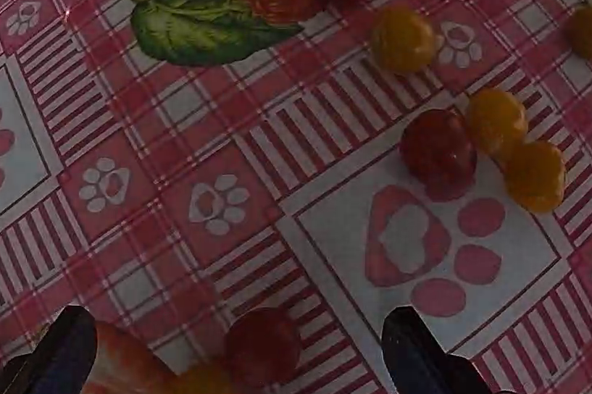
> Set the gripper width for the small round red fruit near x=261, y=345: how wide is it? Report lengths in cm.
about 2.2 cm
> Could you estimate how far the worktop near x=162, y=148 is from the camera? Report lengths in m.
about 0.147 m
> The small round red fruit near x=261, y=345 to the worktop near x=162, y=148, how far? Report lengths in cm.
about 7.1 cm
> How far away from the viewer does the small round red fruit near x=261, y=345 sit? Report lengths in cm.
about 11.4 cm
